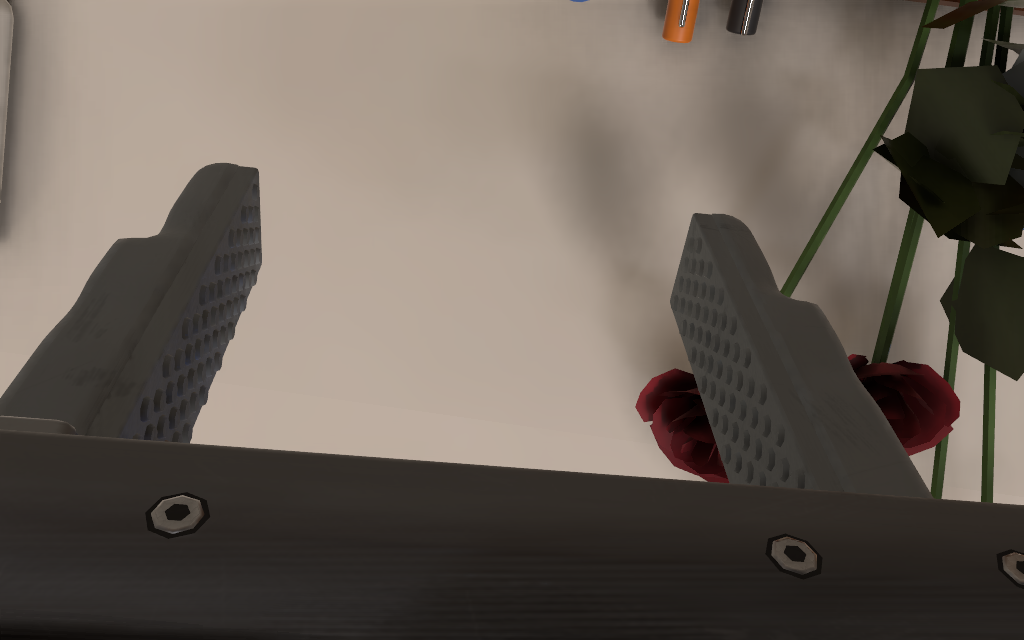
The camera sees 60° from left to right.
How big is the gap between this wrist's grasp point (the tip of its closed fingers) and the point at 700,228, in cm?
4.1

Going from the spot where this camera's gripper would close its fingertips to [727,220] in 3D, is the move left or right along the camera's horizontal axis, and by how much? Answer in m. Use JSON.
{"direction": "right", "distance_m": 0.045}

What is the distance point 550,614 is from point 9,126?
0.32 m

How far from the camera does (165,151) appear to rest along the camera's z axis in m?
0.31

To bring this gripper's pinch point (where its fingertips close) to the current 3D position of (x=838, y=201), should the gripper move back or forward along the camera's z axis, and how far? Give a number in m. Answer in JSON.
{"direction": "forward", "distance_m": 0.094}

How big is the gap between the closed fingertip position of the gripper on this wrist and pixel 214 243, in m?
0.05

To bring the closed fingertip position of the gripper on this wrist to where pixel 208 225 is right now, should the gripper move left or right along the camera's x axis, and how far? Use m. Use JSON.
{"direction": "left", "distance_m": 0.040}

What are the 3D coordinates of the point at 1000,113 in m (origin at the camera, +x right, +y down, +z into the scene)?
(0.132, -0.056, 0.238)

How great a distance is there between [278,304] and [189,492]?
0.25 metres

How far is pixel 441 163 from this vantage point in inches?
12.05

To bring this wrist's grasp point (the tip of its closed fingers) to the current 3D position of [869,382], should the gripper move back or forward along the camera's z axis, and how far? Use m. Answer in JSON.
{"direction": "forward", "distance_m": 0.087}

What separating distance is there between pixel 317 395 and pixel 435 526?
0.830 ft

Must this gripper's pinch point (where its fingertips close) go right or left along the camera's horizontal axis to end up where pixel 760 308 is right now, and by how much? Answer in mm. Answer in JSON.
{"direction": "right", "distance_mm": 44}

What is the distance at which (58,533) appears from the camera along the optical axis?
0.218 feet

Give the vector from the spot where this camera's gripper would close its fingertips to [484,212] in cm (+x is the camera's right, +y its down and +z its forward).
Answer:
(-0.3, -2.2, 14.4)

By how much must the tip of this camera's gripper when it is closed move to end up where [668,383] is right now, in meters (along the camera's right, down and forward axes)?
(0.052, 0.034, 0.092)

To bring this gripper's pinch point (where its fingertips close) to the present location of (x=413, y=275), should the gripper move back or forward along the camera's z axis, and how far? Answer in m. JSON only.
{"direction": "forward", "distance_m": 0.147}

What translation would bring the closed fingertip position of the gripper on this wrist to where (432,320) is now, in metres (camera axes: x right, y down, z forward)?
(-0.021, 0.015, 0.149)

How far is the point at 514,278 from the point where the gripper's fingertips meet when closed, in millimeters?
146

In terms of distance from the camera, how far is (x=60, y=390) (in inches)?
3.86
